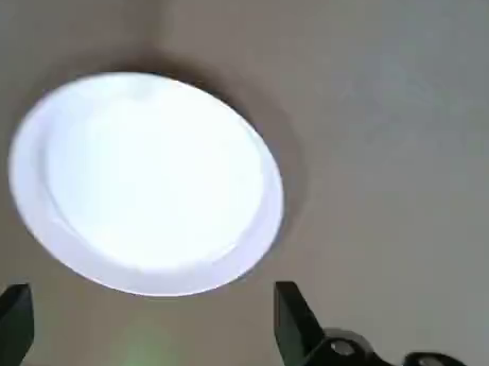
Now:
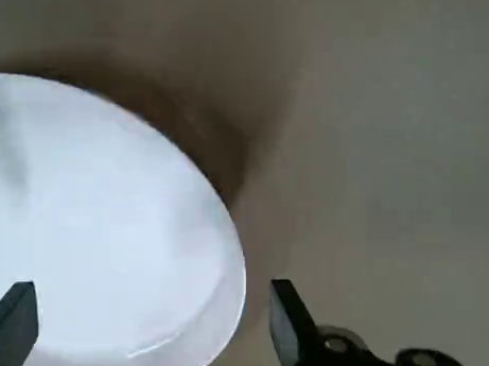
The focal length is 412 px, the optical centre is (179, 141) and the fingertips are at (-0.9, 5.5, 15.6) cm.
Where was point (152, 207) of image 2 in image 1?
[212, 156]
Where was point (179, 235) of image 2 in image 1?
[231, 173]
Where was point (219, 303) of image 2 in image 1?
[261, 219]
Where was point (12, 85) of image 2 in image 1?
[120, 83]
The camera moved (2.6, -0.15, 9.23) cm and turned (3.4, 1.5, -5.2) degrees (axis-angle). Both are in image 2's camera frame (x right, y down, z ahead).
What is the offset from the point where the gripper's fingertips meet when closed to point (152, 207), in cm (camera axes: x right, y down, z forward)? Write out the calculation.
In image 1: (212, 156)
Lens distortion: small
Corrected for the turn = (212, 156) rotated by (-3.4, -1.5, 5.2) degrees = (199, 183)
Disparity in x = 199 − 152 = 47 px
Pixels from centre = 199 − 179 = 20 px
Depth = (focal length × move right − pixels from centre × move ahead) / disparity = (412 × 2.6 − 20 × 9.23) / 47 = (1071.2 − 184.6) / 47 = 886.6 / 47 = 18.9 cm
Right of the camera = (x − centre x) × depth / focal length = (152 − 179) × 18.9 / 412 = -1.2 cm
Down from the camera = (y − centre y) × depth / focal length = (207 − 141) × 18.9 / 412 = 3.0 cm
Offset = (right, down, depth) − fingertips = (-1.2, 3.0, 18.9) − (-0.9, 5.5, 15.6) = (-0.3, -2.5, 3.3) cm
Between the fingers? no
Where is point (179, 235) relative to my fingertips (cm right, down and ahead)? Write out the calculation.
In image 1: (231, 173)
Lens distortion: small
Corrected for the turn = (231, 173) rotated by (-3.4, -1.5, 5.2) degrees = (216, 202)
Disparity in x = 216 − 179 = 37 px
Pixels from centre = 216 − 179 = 37 px
Depth = (focal length × move right − pixels from centre × move ahead) / disparity = (412 × 2.6 − 37 × 9.23) / 37 = (1071.2 − 341.51) / 37 = 729.69 / 37 = 19.7 cm
Right of the camera = (x − centre x) × depth / focal length = (179 − 179) × 19.7 / 412 = 0.0 cm
Down from the camera = (y − centre y) × depth / focal length = (235 − 141) × 19.7 / 412 = 4.5 cm
Offset = (right, down, depth) − fingertips = (0.0, 4.5, 19.7) − (-0.9, 5.5, 15.6) = (0.9, -1.0, 4.1) cm
Between the fingers? no
